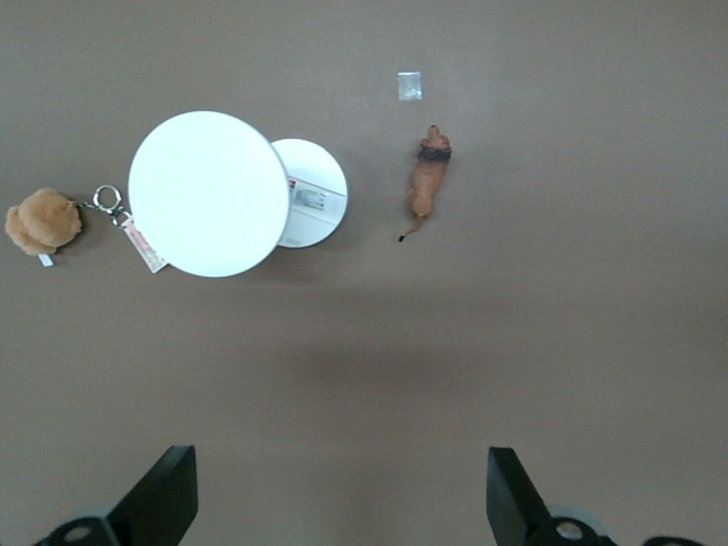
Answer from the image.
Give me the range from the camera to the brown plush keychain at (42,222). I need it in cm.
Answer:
approximately 54.9 cm
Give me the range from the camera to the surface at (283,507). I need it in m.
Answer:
approximately 0.646 m
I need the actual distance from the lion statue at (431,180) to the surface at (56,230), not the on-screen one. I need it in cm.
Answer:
approximately 42.0 cm
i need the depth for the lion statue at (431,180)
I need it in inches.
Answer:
approximately 20.4 in
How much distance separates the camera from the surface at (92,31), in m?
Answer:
approximately 0.544 m
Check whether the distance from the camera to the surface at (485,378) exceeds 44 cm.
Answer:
yep
